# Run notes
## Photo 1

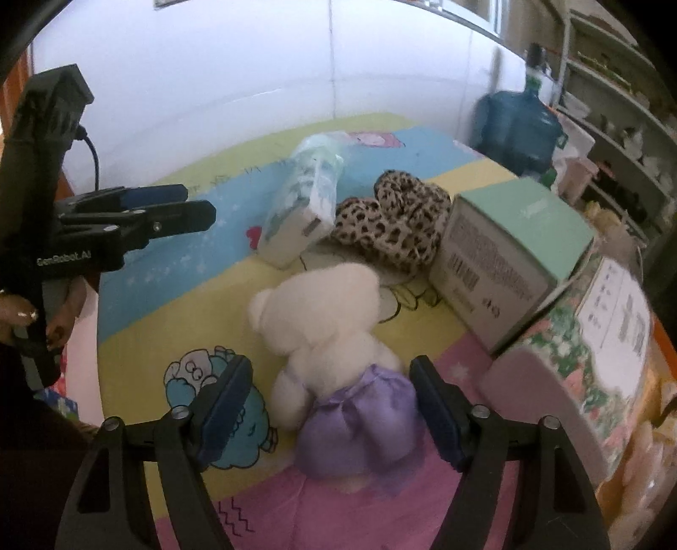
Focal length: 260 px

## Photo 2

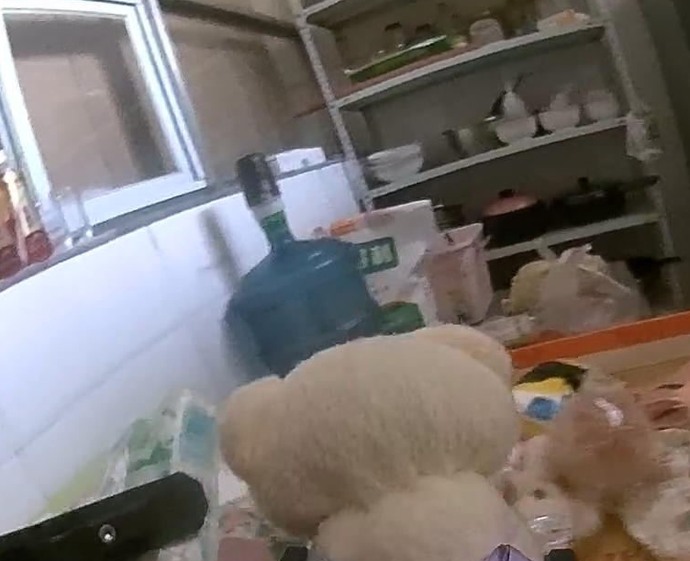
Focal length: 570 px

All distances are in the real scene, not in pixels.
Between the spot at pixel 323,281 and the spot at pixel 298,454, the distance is 977 millimetres.
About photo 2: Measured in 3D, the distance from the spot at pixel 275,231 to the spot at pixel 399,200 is 1070 millimetres.
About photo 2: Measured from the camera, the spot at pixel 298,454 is 105 millimetres away.
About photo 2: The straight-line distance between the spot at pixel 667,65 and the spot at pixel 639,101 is 301 millimetres.
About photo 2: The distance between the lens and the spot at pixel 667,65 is 1716 millimetres.
